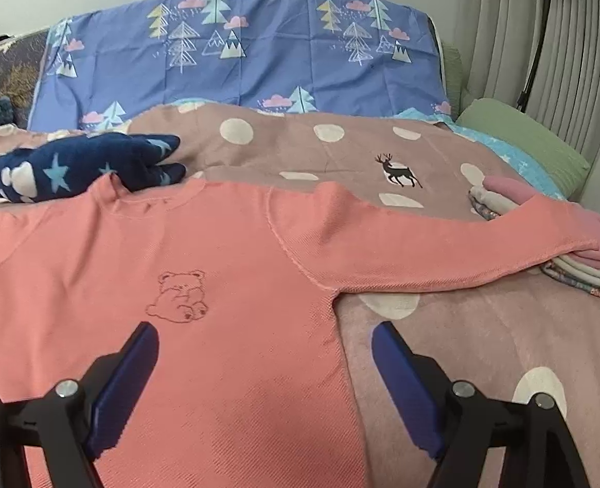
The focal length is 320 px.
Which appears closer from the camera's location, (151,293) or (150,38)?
(151,293)

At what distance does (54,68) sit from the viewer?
2.385 ft

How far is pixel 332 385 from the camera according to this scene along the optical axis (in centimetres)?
19.5

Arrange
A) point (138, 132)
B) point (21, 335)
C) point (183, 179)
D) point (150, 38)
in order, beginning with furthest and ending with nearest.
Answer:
point (150, 38), point (138, 132), point (183, 179), point (21, 335)

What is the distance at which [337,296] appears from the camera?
0.257 meters

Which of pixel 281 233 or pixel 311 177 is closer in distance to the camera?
pixel 281 233

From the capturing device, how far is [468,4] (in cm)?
102.5

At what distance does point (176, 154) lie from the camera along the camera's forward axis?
1.896ft

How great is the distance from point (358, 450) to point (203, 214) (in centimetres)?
27.3

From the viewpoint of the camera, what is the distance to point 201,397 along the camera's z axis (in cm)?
18.2

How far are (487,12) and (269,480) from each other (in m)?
1.638

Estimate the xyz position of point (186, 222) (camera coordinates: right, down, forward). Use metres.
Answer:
(-0.120, -0.023, 0.320)

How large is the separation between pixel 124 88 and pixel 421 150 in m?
0.903

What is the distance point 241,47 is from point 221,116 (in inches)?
17.66

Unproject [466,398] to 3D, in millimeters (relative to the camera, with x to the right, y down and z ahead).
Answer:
(46, 41, 69)

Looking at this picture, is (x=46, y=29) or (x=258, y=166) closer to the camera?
(x=258, y=166)

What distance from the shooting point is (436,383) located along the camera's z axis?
0.254 ft

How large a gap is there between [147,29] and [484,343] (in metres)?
1.181

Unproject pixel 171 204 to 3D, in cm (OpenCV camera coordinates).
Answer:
(-14.9, -4.7, 34.6)

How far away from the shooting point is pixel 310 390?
0.193 m

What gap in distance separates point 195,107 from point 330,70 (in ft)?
1.713

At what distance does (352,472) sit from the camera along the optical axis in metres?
0.150

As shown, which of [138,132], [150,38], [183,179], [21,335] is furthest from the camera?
[150,38]
